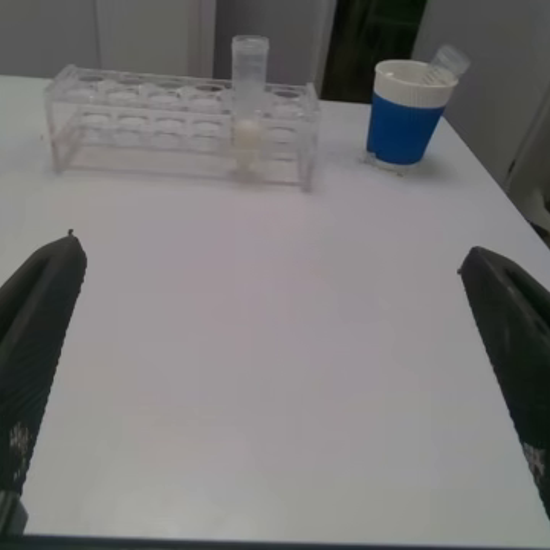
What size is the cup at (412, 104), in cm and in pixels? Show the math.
True size ≈ 10.8 cm
Edge pixels: (403, 172), (418, 61)
Apparent size = √((418 - 403)² + (172 - 61)²) = 112 px
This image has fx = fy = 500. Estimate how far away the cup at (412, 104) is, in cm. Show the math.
Depth = focal length × true size / apparent size = 500 × 10.8 / 112 = 48.2 cm
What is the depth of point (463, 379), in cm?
29.5
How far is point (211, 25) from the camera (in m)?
1.021
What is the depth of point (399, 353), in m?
0.308
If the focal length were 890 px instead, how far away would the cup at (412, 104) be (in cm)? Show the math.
Depth = focal length × true size / apparent size = 890 × 10.8 / 112 = 85.8 cm
